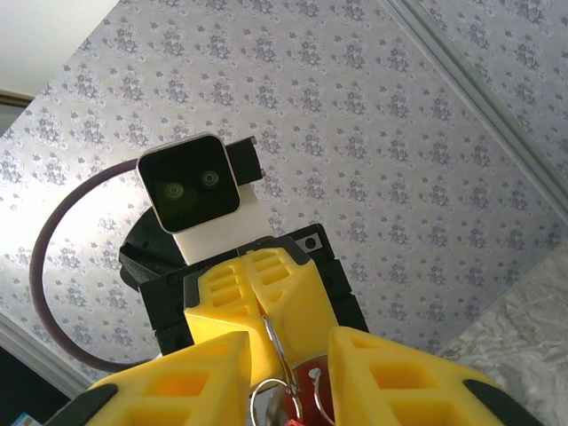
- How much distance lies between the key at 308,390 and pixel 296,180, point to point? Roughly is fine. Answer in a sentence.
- I get 0.60 metres.
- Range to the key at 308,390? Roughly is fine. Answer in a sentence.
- That's 0.12 metres.
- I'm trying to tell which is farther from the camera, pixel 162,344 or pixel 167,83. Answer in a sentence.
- It would be pixel 167,83.
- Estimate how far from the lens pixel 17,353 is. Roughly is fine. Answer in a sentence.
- I'd say 0.73 metres.
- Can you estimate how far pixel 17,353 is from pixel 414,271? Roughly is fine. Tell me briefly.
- Around 0.87 metres.
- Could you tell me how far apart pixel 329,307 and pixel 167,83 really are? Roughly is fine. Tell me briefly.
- Somewhere around 0.66 metres.
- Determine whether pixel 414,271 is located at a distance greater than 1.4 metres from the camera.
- no
